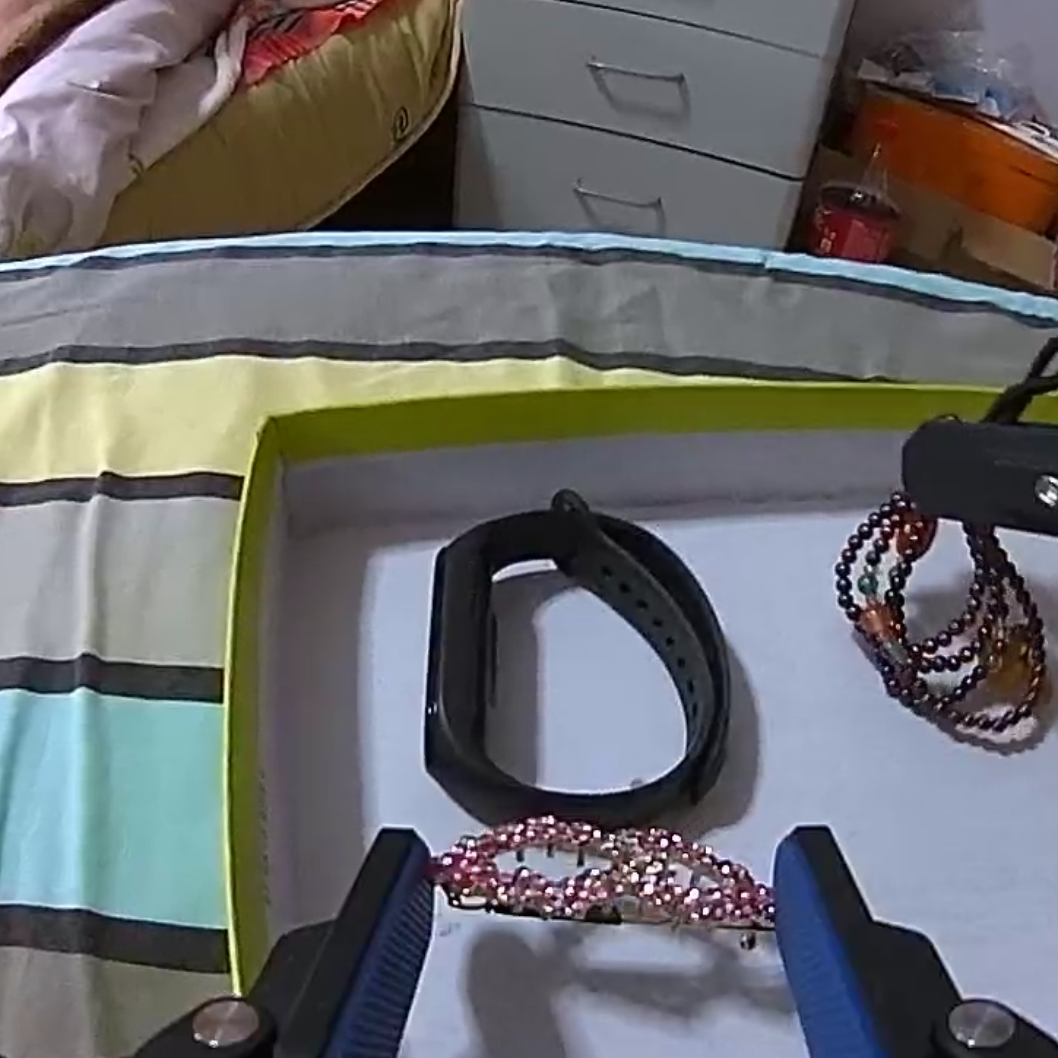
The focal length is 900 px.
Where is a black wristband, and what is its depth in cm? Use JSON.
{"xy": [615, 558], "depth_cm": 17.1}
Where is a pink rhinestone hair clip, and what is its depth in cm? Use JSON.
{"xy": [640, 876], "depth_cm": 12.3}
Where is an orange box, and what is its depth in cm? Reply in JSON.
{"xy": [941, 149], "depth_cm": 94.1}
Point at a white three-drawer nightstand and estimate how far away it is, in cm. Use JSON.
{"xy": [656, 12], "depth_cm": 72.9}
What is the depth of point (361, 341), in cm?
22.7
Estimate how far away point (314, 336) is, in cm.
22.6
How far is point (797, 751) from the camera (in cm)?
16.8
